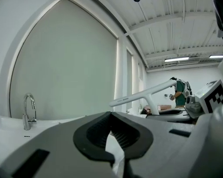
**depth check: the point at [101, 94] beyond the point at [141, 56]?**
No.

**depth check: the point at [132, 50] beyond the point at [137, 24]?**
Yes.

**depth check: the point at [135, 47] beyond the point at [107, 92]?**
Yes.

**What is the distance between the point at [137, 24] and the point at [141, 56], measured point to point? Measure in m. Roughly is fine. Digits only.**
1.7

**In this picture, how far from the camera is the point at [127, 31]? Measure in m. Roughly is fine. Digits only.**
1.3

